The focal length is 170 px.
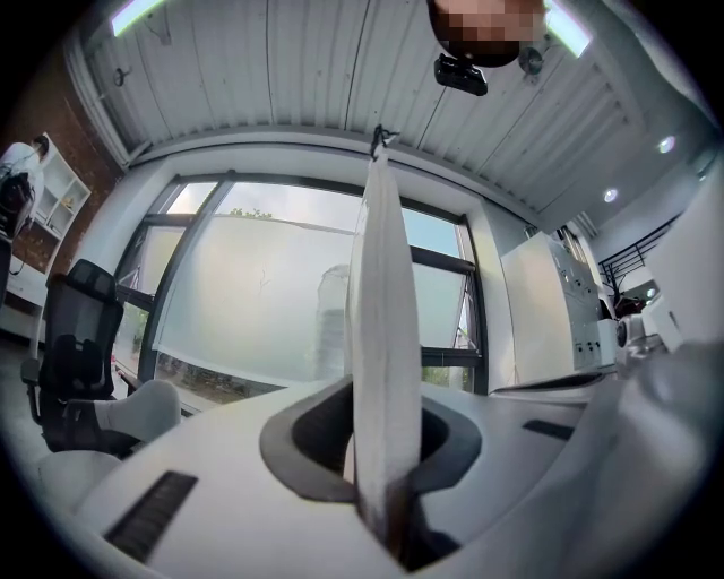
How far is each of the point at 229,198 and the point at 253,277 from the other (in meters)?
0.983

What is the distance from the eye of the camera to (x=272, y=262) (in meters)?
1.161

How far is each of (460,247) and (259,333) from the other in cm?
193.3

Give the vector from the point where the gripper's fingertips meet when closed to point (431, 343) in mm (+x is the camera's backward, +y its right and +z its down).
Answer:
(-1125, 535, 377)

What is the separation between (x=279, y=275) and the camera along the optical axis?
1.141 m

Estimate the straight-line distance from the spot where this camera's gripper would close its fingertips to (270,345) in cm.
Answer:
109.9

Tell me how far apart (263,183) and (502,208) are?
2599 millimetres

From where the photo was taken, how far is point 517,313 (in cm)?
91.4

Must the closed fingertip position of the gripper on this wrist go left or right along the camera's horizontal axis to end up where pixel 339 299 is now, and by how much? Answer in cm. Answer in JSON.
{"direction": "left", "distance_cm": 7.1}

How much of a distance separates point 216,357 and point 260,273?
0.664 metres

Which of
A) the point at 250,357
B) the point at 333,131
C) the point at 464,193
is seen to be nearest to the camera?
the point at 250,357

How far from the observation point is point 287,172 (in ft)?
4.643

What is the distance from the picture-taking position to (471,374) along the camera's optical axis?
3.795 ft

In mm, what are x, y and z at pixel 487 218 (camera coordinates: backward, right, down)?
(-1315, 1167, -647)

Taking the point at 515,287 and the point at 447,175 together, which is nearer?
the point at 515,287

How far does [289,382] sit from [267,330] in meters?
0.359

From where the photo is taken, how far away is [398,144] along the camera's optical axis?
129.6cm

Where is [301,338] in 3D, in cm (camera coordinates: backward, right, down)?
(-103.3, -38.6, 32.6)

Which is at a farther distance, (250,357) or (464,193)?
(464,193)

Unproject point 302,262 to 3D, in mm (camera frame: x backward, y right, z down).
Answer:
(-1203, -434, -185)

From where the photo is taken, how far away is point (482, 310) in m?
1.230

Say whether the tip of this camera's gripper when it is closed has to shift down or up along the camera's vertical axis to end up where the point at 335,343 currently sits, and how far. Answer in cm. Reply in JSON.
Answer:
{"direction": "down", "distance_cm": 9.6}

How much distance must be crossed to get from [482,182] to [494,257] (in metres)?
0.888

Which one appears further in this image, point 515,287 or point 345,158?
point 345,158

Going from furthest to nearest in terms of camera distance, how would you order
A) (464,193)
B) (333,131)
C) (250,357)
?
(464,193) > (333,131) > (250,357)

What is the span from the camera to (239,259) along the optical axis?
44.24 inches

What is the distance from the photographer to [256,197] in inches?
53.36
